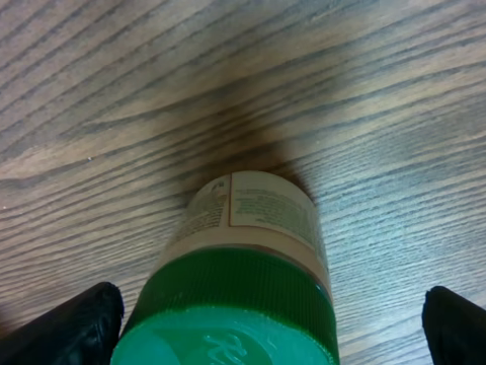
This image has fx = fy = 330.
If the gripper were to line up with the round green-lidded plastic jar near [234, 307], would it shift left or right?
For the round green-lidded plastic jar near [234, 307], it's left.
